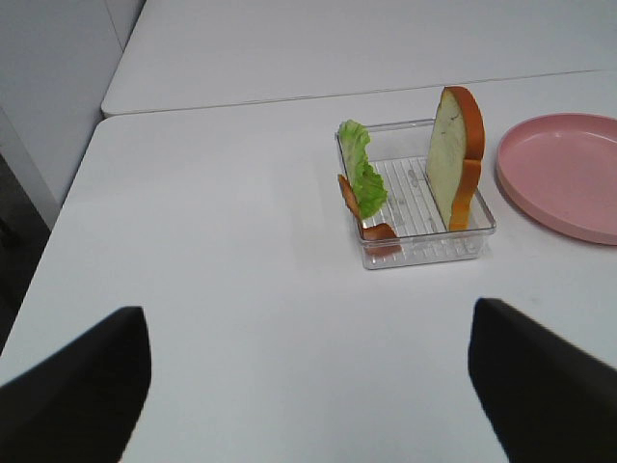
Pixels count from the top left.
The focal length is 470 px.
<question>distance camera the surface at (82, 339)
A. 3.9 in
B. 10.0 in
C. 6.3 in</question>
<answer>A</answer>
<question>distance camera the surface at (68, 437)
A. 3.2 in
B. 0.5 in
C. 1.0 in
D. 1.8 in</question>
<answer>A</answer>
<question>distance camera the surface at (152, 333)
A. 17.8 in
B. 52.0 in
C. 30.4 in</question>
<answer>A</answer>
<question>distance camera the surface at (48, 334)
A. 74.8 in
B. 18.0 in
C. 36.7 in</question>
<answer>B</answer>
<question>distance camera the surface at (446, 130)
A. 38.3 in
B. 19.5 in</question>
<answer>B</answer>
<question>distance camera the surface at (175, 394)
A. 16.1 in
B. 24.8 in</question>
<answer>A</answer>
